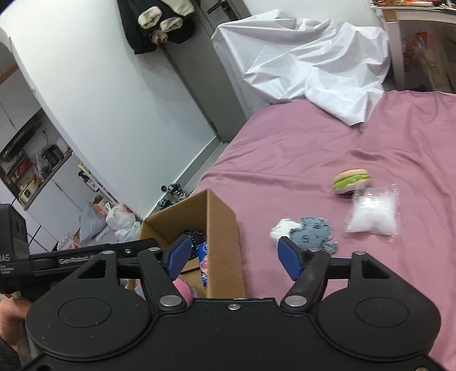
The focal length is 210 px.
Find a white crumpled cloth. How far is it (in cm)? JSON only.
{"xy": [284, 228], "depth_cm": 28.9}
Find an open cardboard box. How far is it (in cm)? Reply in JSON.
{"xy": [222, 228], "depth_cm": 29.5}
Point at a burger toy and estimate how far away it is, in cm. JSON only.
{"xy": [352, 180], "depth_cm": 26.3}
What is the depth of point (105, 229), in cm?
167.9
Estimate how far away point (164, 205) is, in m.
1.24
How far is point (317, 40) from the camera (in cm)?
63.5
